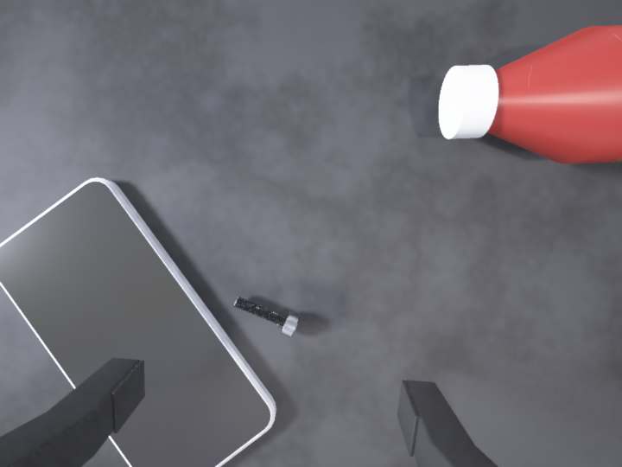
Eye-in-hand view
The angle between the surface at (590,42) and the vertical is 50°.
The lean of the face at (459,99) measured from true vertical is 0°.
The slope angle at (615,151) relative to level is 70°.
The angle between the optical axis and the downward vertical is 2°.
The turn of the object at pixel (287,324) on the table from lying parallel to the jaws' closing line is 19°.
